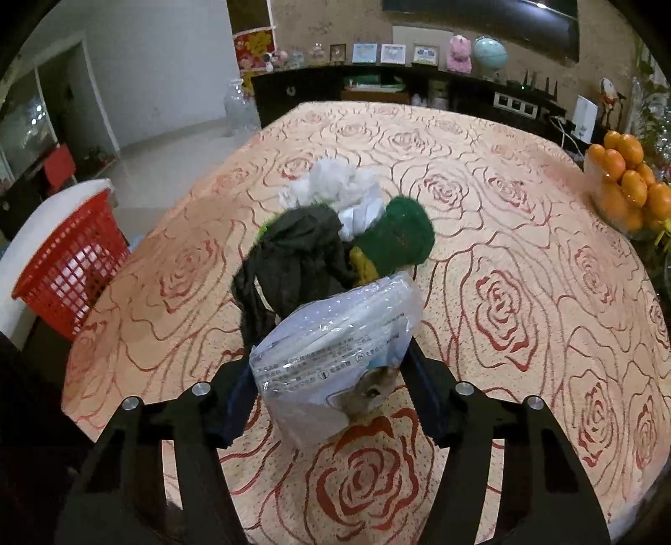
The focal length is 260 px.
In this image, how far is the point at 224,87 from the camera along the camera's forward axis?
157.5 centimetres

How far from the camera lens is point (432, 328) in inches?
6.02

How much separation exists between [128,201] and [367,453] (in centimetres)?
191.5

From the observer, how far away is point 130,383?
0.136 metres

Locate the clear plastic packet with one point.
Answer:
[336, 356]

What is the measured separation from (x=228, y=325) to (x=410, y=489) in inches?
5.98

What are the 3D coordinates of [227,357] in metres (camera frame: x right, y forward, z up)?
(-0.068, 0.151, -0.052)

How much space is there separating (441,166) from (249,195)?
9.21 inches

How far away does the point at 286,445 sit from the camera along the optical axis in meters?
0.113

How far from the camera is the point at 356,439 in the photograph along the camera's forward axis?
11.5cm

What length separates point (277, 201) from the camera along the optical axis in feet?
0.838

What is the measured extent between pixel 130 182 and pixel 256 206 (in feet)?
6.994

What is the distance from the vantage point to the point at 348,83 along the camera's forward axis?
1100 millimetres

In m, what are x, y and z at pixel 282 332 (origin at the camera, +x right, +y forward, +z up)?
(-0.019, 0.094, -0.021)

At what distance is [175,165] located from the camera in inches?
57.54

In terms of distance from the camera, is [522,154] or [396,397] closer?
[396,397]

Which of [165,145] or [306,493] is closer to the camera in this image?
[306,493]
